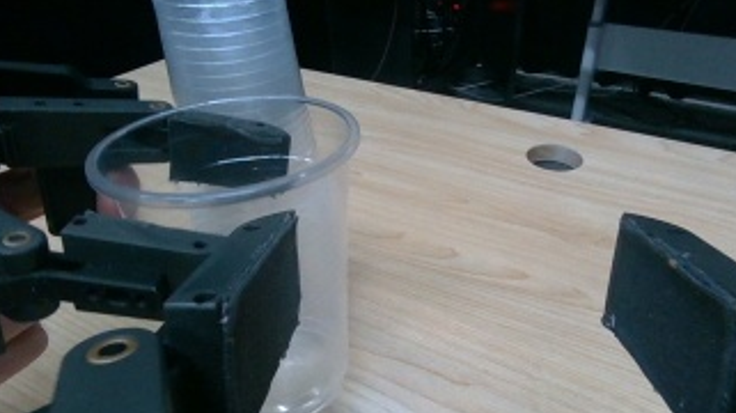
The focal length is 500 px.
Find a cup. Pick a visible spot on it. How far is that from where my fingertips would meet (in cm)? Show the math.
Where the fingertips would meet: at (444, 253), depth ≈ 11.2 cm
Cup: at (221, 5), depth ≈ 17.9 cm
Ahead = object depth - fingertip depth = 17.9 - 11.2 = 6.7 cm
Right of the fingertips ≈ -7.5 cm
Down from the fingertips ≈ -8.5 cm
Straight-line distance = √(ahead² + right² + down²) = √(6.7² + (-7.5)² + (-8.5)²) = 13.2 cm
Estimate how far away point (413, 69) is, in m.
1.75
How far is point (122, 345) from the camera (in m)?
0.07
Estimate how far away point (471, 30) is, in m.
2.12
